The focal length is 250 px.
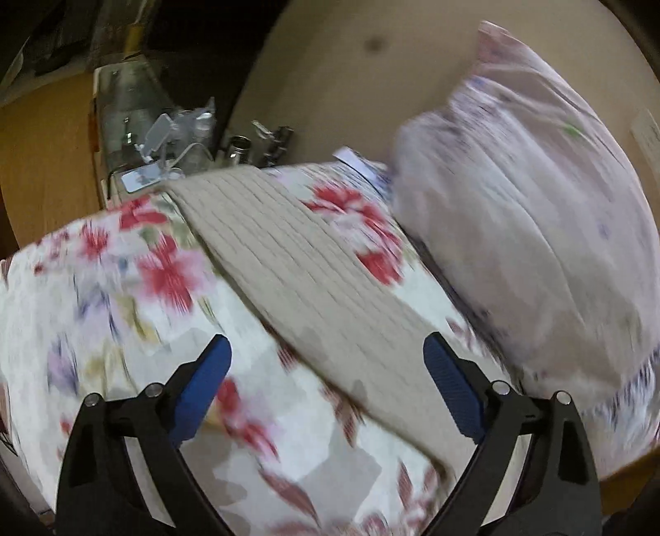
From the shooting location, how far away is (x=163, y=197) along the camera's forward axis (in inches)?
5.90

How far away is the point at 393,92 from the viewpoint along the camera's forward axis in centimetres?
40.5

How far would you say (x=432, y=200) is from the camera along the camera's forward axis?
0.24 metres

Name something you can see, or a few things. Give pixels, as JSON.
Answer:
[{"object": "cluttered nightstand", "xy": [165, 149]}, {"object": "bedspread", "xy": [103, 309]}]

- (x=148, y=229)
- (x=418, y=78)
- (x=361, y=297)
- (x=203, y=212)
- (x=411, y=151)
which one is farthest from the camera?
(x=418, y=78)

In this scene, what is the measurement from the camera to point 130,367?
9.0cm

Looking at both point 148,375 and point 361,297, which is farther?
point 361,297

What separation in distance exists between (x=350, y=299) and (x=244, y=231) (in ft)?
0.29

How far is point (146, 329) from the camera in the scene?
0.10 meters

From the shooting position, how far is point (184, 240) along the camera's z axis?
0.471ft

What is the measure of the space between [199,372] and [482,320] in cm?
31.2

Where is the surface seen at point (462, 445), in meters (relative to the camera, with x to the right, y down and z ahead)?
(0.119, 0.152, 0.163)

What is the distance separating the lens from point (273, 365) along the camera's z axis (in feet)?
0.44

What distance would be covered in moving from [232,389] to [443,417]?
0.540 feet

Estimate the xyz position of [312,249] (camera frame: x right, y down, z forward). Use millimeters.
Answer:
(-11, -18, 190)

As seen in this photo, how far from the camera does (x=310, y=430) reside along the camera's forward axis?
123 millimetres

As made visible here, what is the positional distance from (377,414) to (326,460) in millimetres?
48

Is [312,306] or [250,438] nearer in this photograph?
[250,438]
